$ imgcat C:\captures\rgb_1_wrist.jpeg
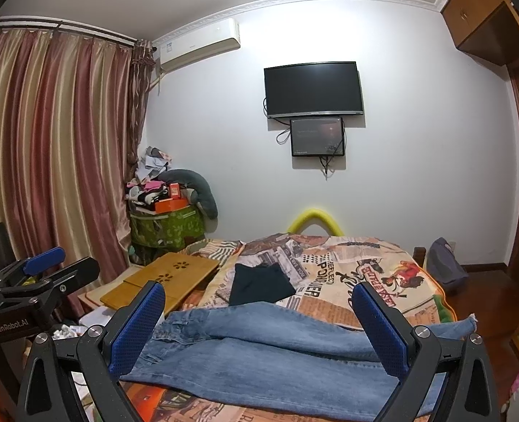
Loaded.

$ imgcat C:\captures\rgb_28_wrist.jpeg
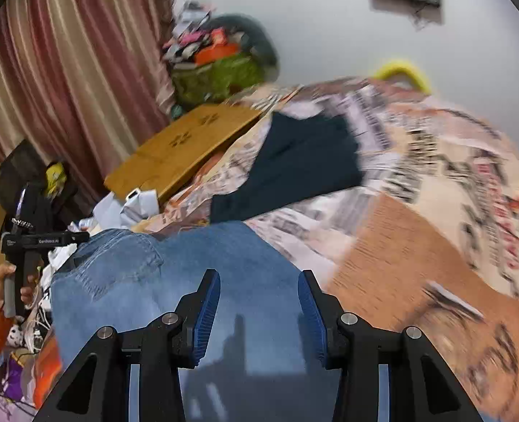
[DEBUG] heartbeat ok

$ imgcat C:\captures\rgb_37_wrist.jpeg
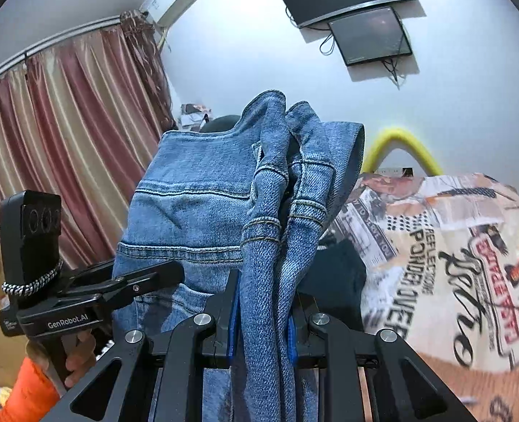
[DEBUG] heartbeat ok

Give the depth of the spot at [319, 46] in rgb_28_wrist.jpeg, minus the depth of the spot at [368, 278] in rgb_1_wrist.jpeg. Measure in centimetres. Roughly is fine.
42 cm
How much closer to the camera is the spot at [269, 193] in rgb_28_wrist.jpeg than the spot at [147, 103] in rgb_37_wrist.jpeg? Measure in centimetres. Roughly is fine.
128 cm
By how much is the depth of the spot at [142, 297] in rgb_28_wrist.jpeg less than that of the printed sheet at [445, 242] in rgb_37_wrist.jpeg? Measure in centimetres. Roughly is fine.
19 cm
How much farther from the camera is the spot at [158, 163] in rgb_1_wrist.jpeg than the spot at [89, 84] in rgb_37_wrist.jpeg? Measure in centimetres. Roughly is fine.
78 cm
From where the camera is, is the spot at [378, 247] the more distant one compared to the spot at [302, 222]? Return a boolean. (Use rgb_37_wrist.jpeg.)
true
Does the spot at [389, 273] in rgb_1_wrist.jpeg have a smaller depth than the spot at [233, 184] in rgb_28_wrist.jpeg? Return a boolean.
false
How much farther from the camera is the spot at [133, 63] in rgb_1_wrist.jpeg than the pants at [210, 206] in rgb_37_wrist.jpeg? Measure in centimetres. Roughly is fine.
152 cm
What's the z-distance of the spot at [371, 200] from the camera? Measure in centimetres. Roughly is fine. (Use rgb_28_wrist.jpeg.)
24 cm
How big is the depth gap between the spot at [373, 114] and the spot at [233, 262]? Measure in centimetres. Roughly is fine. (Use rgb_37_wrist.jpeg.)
98 cm
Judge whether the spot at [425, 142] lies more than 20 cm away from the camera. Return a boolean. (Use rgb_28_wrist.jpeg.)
true
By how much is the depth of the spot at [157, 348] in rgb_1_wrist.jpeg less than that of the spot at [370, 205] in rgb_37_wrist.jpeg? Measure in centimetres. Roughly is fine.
14 cm
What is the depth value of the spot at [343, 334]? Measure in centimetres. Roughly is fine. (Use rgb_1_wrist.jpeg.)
43 cm
